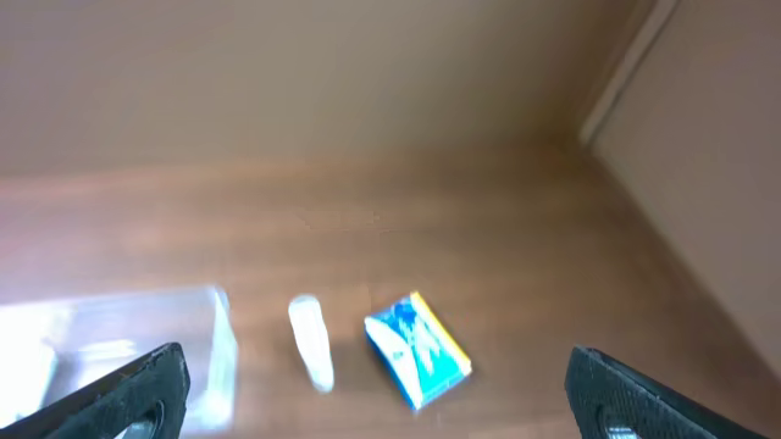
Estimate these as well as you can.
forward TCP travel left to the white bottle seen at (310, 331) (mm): 239
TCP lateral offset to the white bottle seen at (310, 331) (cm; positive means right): -7.7
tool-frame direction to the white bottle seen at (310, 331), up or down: down
